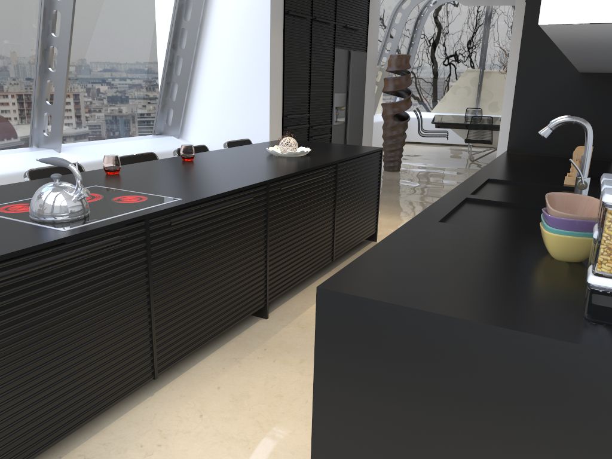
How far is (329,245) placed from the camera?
389 cm

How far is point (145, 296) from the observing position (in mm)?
2253

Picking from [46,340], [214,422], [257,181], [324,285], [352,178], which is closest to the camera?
[324,285]

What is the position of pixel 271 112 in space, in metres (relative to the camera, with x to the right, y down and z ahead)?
(-0.36, -1.24, 5.62)

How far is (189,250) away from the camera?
8.10 ft

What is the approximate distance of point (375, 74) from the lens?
25.9ft

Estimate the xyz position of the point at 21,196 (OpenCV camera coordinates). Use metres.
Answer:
(-1.29, -0.15, 2.41)

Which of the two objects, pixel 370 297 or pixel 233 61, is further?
pixel 233 61

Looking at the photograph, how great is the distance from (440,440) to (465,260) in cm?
58

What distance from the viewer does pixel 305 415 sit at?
2300 mm

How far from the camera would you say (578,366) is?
1178mm

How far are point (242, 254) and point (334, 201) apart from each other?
3.94ft

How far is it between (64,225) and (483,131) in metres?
8.60

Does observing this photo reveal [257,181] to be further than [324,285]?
Yes

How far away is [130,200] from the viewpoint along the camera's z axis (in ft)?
7.85

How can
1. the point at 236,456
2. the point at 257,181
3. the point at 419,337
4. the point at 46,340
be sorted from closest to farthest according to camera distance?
the point at 419,337 → the point at 46,340 → the point at 236,456 → the point at 257,181

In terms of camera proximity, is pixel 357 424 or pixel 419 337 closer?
pixel 419 337

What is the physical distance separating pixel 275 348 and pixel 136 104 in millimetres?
3944

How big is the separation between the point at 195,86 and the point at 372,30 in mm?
2956

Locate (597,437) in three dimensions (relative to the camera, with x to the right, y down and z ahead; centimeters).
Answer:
(66, 47, 119)

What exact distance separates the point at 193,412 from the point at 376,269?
1.20 metres

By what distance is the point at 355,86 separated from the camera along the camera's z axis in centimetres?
733

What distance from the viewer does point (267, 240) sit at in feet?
10.1
